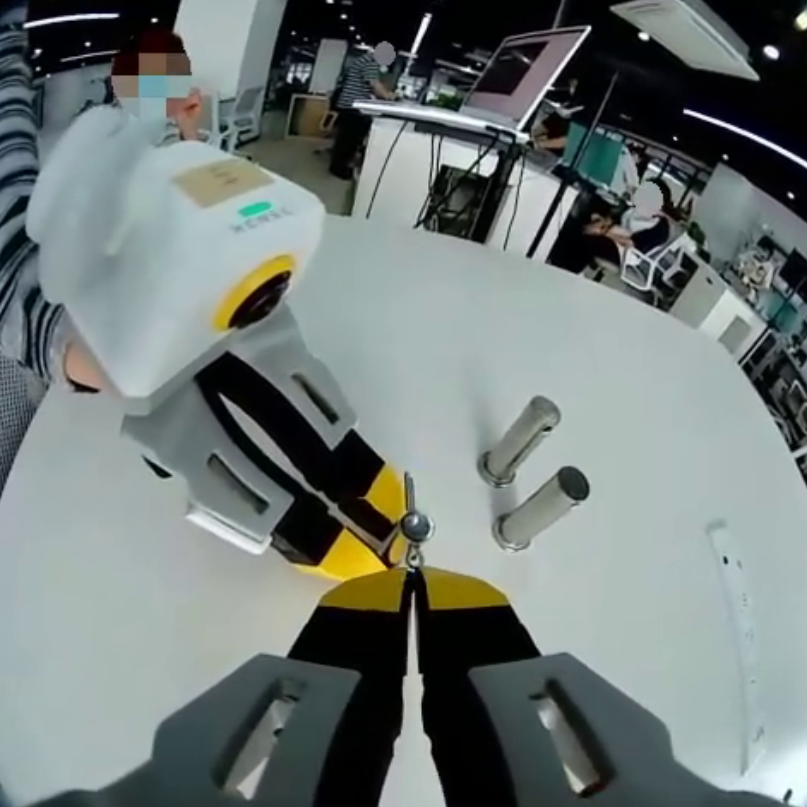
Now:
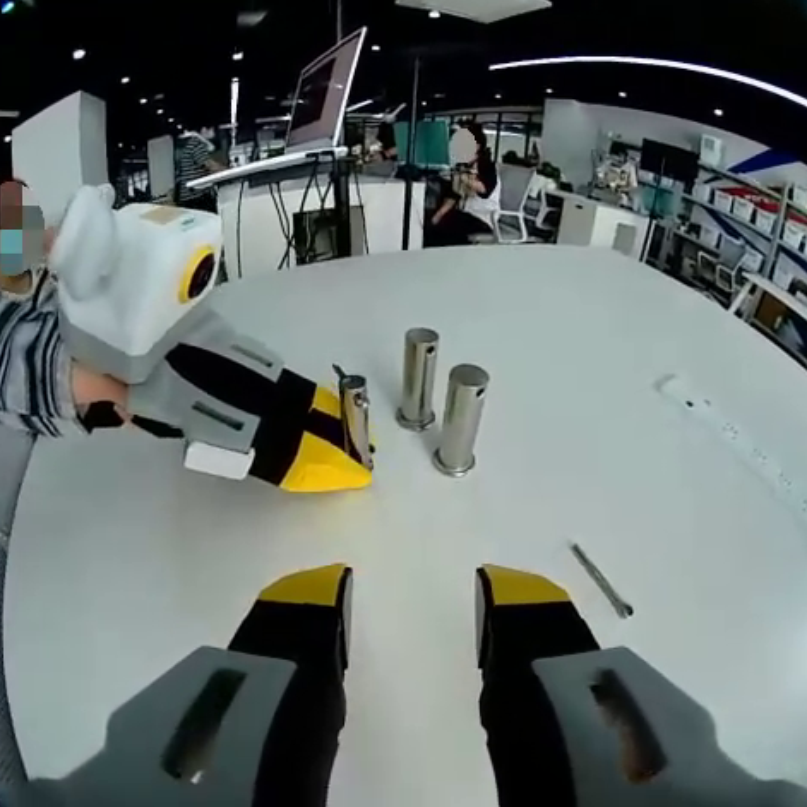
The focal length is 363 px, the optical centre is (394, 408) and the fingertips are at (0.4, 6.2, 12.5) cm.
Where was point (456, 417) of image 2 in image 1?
[537, 503]
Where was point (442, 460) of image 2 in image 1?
[503, 530]
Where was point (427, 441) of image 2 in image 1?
[497, 502]
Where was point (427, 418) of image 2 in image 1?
[507, 478]
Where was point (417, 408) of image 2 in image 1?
[504, 465]
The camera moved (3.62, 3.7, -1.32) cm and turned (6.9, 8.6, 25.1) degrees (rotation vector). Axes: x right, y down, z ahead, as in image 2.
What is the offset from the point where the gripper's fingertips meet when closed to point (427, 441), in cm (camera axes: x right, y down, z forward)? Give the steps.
Same point in image 1: (497, 502)
Lens distortion: small
Without the rotation = (497, 502) rotated by (-6.9, -8.6, -25.1) degrees = (483, 503)
Parallax in y = 503 - 441 = 62 px
Pixels from centre = 503 - 408 = 95 px
Depth = (focal length * move down - pixels from centre * move ahead) / parallax = (363 * 3.7 - 95 * (-1.32)) / 62 = (1343.1 - (-125.4)) / 62 = 1468.5 / 62 = 23.7 cm
Right of the camera = (x - centre x) * depth / focal length = (427 - 394) * 23.7 / 363 = 2.2 cm
Down from the camera = (y - centre y) * depth / focal length = (441 - 408) * 23.7 / 363 = 2.2 cm
From the fingertips = (right, down, depth) - fingertips = (2.2, 2.2, 23.7) - (0.4, 6.2, 12.5) = (1.8, -4.0, 11.2) cm
Between the fingers? no
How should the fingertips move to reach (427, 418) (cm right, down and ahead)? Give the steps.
Same point in image 1: (507, 478)
Lens distortion: small
Without the rotation = (507, 478) rotated by (-6.9, -8.6, -25.1) degrees = (481, 477)
Parallax in y = 477 - 418 = 59 px
Pixels from centre = 477 - 408 = 69 px
Depth = (focal length * move down - pixels from centre * move ahead) / parallax = (363 * 3.7 - 69 * (-1.32)) / 59 = (1343.1 - (-91.08)) / 59 = 1434.18 / 59 = 24.3 cm
Right of the camera = (x - centre x) * depth / focal length = (427 - 394) * 24.3 / 363 = 2.2 cm
Down from the camera = (y - centre y) * depth / focal length = (418 - 408) * 24.3 / 363 = 0.7 cm
From the fingertips = (right, down, depth) - fingertips = (2.2, 0.7, 24.3) - (0.4, 6.2, 12.5) = (1.8, -5.5, 11.8) cm
Between the fingers? no
